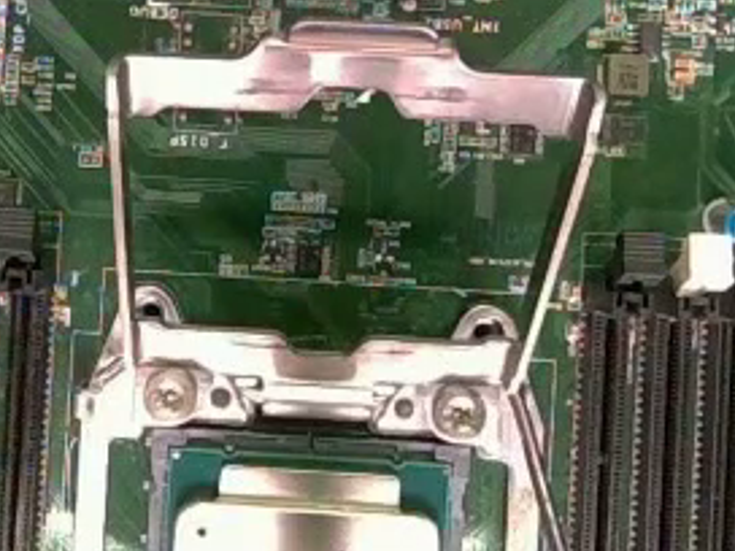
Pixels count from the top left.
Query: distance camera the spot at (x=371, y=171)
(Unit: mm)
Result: 179 millimetres
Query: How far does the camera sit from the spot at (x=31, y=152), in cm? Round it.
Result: 17 centimetres
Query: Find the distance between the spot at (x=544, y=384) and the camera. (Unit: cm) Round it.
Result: 18 centimetres
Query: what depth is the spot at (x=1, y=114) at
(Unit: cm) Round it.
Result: 17 centimetres
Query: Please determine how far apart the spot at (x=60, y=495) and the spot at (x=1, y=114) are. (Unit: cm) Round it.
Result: 6 centimetres
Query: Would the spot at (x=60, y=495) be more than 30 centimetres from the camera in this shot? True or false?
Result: False
